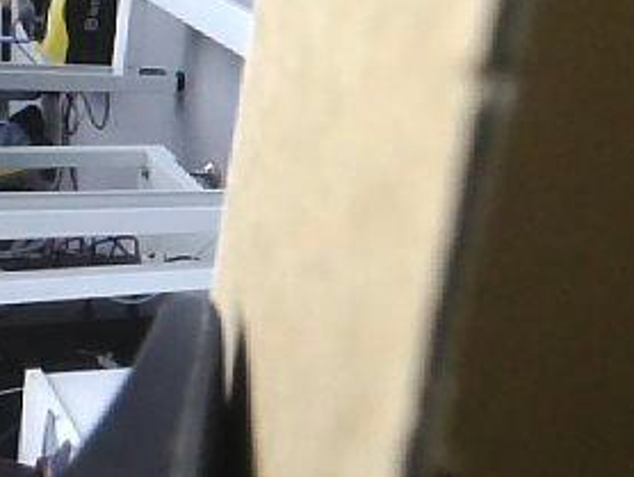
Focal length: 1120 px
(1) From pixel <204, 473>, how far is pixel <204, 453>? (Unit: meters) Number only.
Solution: 0.002
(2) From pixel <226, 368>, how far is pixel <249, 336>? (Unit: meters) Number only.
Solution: 0.006
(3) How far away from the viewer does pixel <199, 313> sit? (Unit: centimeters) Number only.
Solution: 11.3
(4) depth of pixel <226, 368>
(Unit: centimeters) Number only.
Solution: 10.4
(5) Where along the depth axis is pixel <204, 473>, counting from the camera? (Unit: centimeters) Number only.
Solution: 8.8
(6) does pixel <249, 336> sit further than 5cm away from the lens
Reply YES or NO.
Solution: YES.
